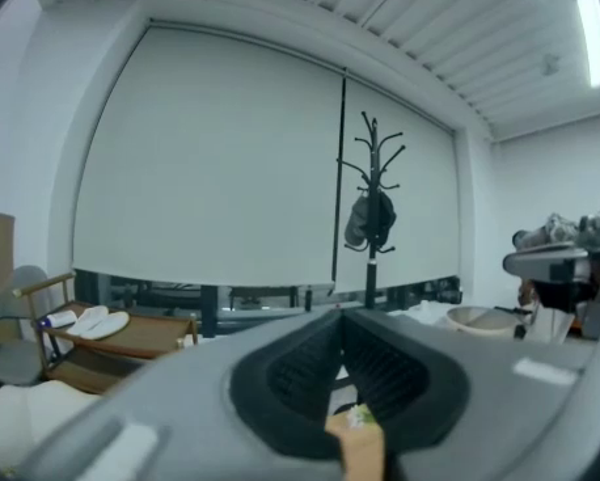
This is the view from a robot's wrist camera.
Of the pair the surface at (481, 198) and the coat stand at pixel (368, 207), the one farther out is the surface at (481, 198).
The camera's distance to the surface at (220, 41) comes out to 103 centimetres.
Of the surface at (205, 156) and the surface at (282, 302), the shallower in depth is the surface at (205, 156).
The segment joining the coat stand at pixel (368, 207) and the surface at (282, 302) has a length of 178 centimetres.
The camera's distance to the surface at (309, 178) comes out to 132 centimetres.
